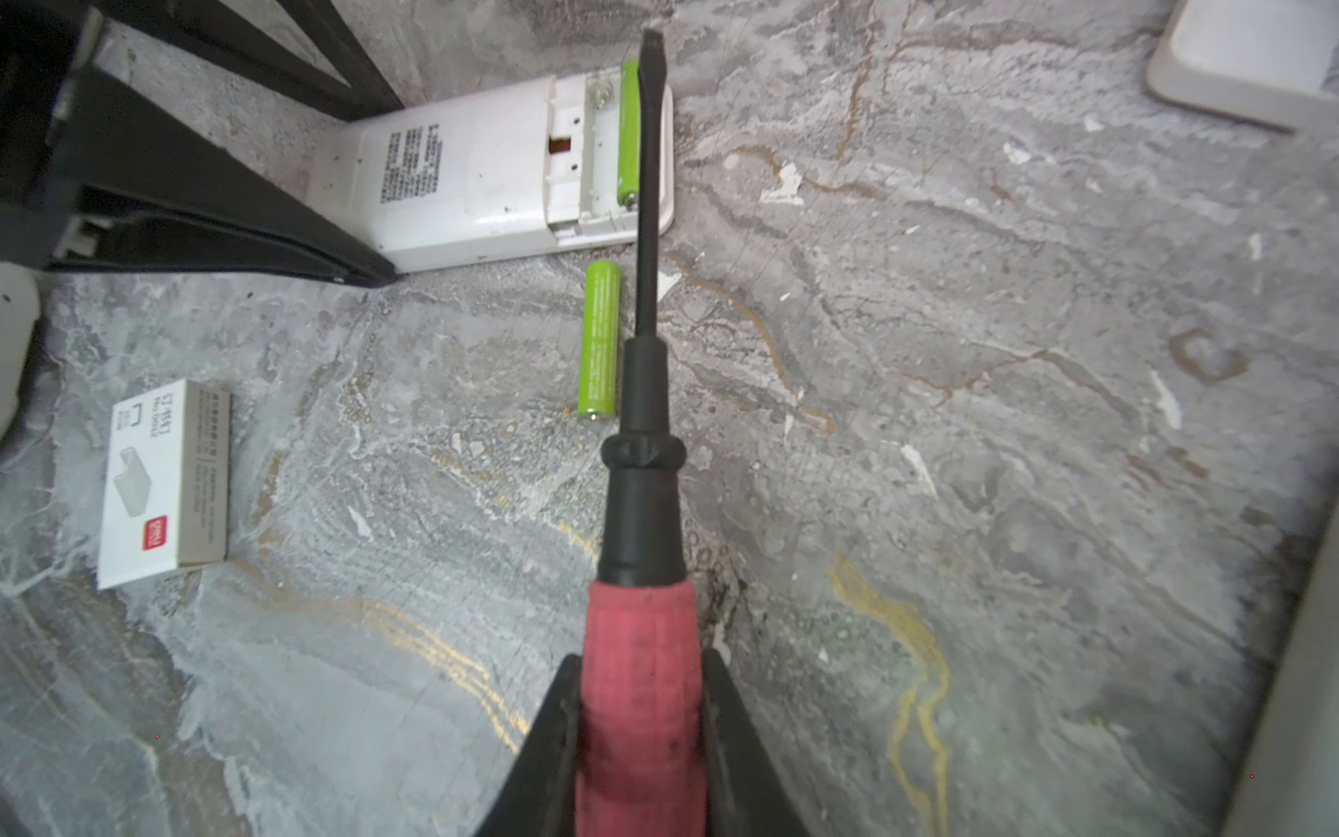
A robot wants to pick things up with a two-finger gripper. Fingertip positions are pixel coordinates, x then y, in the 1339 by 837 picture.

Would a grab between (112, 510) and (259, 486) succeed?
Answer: Yes

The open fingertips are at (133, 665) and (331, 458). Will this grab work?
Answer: No

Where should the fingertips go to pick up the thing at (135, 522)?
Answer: [[94, 561], [275, 370]]

